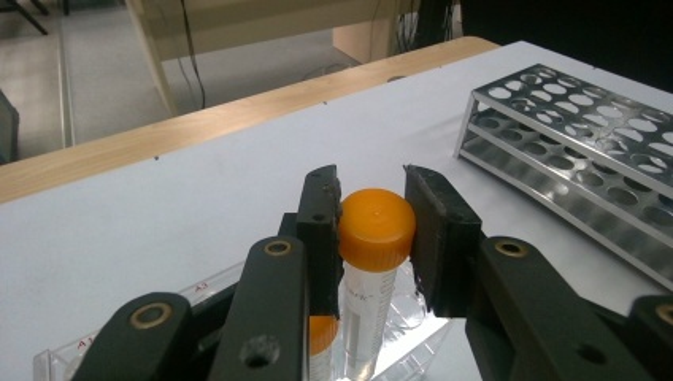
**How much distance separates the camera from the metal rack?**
Around 25.0 centimetres

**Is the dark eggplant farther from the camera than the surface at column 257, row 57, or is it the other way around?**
Not in frame

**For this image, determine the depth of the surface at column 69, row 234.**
Around 27.2 centimetres

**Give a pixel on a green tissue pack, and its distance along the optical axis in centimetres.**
Not in view

